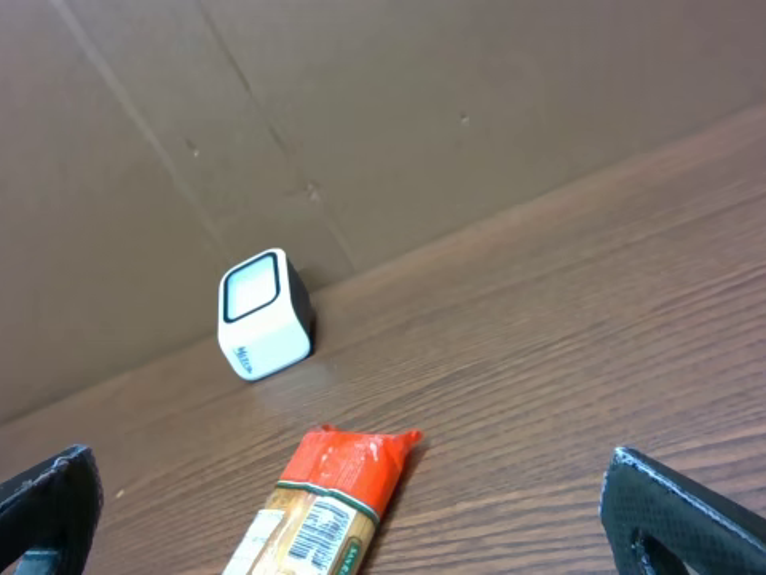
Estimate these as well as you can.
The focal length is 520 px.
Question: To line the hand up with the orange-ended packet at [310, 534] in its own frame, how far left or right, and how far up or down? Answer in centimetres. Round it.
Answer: left 2 centimetres, then down 18 centimetres

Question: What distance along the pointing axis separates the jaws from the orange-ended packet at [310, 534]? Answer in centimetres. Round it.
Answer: about 14 centimetres

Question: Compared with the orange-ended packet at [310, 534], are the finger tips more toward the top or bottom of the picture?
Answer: top

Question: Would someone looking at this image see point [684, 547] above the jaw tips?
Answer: no

